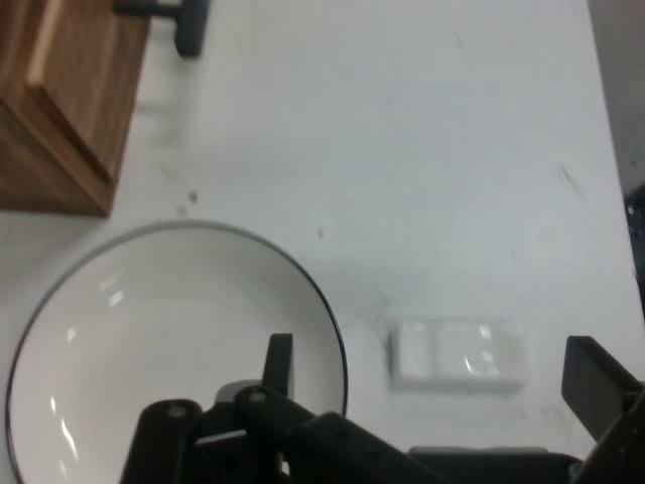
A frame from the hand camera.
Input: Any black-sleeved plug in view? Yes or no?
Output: No
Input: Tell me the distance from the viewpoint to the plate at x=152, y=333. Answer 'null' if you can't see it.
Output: 37.3 centimetres
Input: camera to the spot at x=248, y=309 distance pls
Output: 37.4 centimetres
